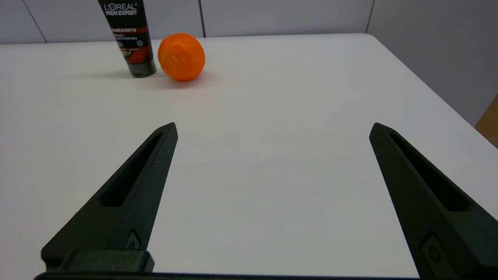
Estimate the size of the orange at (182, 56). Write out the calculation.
True size: about 7.3 cm
Edge pixels: (160, 64), (203, 50)
Apparent size = sqrt((203 - 160)^2 + (64 - 50)^2) = 45 px
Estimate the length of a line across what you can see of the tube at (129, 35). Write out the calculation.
True size: about 5.8 cm
Edge pixels: (116, 41), (147, 27)
Apparent size = sqrt((147 - 116)^2 + (41 - 27)^2) = 34 px
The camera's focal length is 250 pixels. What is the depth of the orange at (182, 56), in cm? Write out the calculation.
Depth = focal length * true size / apparent size = 250 * 7.3 / 45 = 40.6 cm
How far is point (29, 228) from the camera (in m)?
0.221
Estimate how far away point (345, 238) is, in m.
0.204
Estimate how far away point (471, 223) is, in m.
0.072
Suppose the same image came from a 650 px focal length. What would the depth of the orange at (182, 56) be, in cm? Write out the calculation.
Depth = focal length * true size / apparent size = 650 * 7.3 / 45 = 105.4 cm
